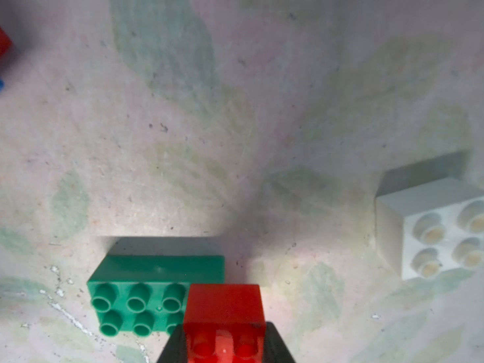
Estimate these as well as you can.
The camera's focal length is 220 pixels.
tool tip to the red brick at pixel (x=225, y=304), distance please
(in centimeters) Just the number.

1.6

